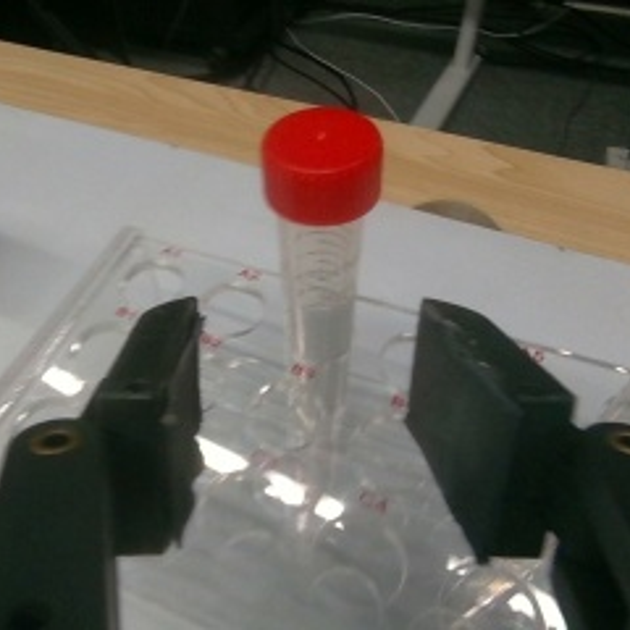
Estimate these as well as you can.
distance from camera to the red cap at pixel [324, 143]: 9 cm.
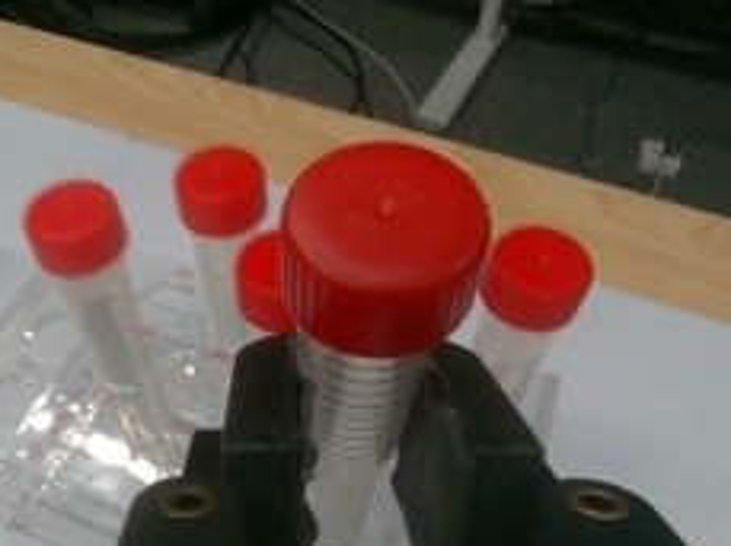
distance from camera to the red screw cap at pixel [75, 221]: 15 cm.
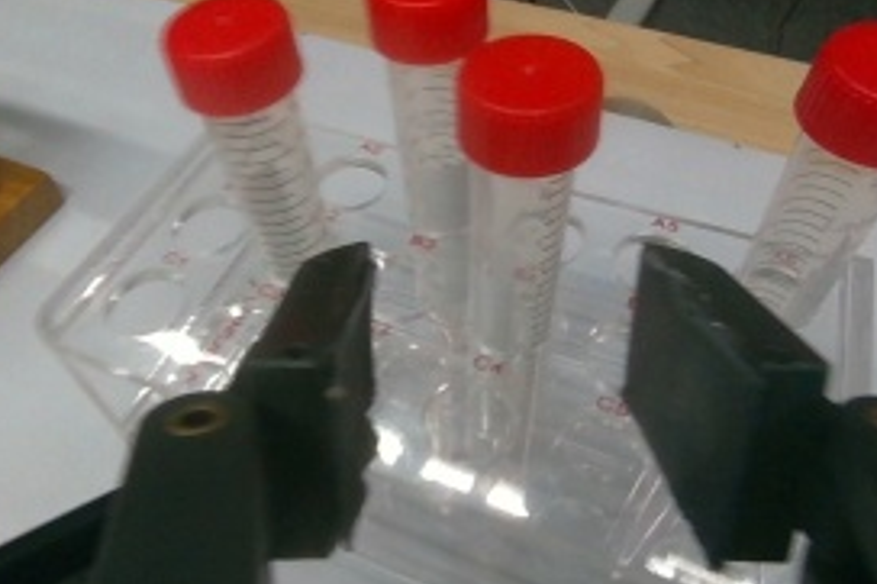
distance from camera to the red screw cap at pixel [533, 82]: 9 cm.
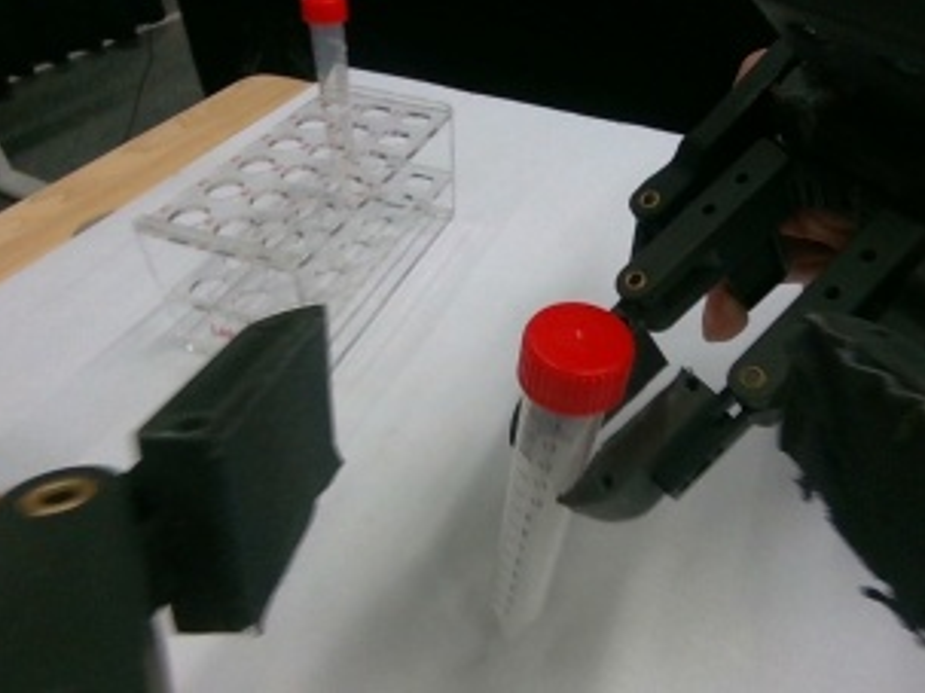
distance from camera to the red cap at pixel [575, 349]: 12 cm.
